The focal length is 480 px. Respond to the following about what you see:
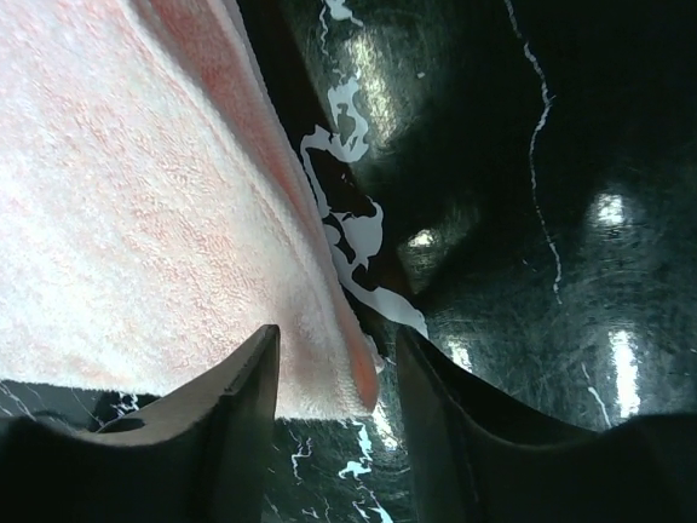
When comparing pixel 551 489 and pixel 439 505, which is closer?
pixel 551 489

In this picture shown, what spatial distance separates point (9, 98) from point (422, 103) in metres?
0.122

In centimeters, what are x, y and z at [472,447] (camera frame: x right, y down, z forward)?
(1.7, 2.6, 6.5)

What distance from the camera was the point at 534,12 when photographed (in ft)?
0.316

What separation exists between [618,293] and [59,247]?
18.5 centimetres

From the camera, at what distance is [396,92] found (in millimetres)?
115

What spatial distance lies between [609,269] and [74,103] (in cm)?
15.0

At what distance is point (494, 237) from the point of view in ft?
0.417

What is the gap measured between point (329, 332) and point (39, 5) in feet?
0.373

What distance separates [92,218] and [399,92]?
0.109m

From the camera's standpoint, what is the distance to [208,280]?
0.151 m

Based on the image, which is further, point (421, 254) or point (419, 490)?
point (421, 254)

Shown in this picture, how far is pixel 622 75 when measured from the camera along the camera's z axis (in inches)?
3.80

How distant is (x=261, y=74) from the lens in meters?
0.124

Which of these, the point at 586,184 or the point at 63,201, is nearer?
the point at 586,184

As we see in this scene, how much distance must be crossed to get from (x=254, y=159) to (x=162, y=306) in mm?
77

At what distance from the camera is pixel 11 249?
187mm

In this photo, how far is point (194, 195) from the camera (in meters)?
0.132

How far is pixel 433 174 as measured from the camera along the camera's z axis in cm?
12.4

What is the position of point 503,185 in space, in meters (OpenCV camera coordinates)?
(0.038, -0.019, 0.118)

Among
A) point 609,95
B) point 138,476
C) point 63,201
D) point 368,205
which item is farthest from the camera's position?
point 63,201

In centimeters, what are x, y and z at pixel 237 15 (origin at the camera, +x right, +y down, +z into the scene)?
(-2.7, -6.0, 11.6)

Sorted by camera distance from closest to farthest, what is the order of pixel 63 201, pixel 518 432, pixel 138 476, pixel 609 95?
pixel 138 476 → pixel 518 432 → pixel 609 95 → pixel 63 201
